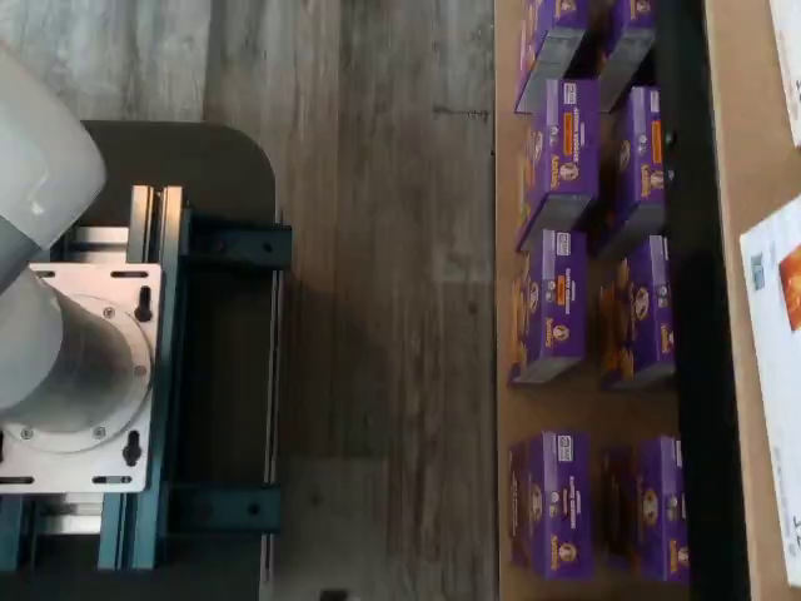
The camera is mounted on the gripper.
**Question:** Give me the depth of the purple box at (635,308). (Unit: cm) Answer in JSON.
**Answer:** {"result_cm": 85.1}

